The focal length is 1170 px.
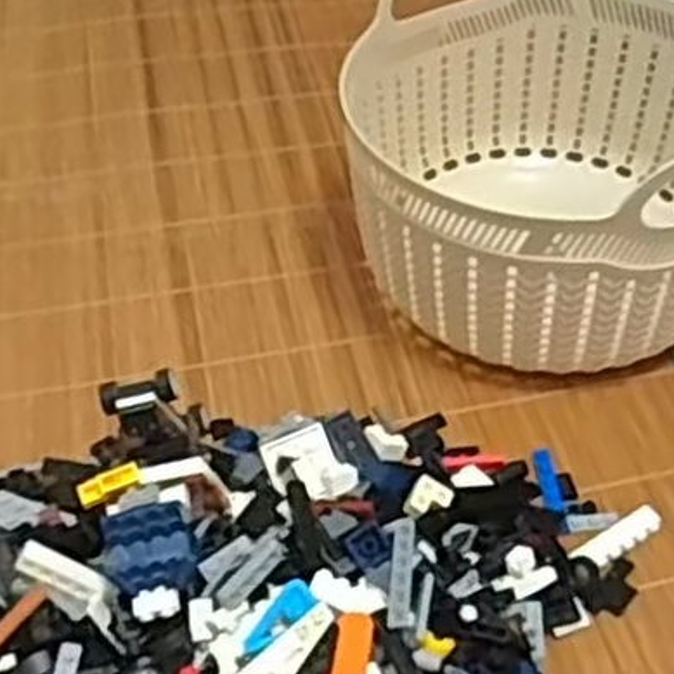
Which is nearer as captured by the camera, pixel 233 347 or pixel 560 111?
pixel 233 347

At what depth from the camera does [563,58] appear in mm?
701

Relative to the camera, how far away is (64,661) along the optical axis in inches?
19.13

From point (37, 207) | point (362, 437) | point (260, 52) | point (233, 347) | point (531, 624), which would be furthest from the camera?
point (260, 52)

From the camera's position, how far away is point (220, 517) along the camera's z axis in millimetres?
522

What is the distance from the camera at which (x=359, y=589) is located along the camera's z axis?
0.500 meters

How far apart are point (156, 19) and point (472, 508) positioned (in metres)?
0.498

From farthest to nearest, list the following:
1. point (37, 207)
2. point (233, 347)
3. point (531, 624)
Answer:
point (37, 207) → point (233, 347) → point (531, 624)

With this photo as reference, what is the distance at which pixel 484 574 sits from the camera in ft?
1.677

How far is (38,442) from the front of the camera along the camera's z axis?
0.592 meters

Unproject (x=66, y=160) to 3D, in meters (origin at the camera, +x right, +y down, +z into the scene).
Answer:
(-0.171, -0.113, 0.750)

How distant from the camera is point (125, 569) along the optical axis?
18.72 inches

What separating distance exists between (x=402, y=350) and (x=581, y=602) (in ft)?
0.568

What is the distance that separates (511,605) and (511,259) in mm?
151

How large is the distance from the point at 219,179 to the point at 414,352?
0.628 ft

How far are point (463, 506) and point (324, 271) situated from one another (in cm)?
19.4

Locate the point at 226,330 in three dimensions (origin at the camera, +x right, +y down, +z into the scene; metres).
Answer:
(-0.060, -0.004, 0.642)

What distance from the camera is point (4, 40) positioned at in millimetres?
855

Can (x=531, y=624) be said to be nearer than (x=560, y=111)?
Yes

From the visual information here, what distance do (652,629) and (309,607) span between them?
14.9 cm

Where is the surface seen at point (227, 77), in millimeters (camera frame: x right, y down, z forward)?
(-77, -183, 819)

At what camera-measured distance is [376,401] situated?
0.606 metres

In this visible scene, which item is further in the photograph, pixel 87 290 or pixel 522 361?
pixel 87 290
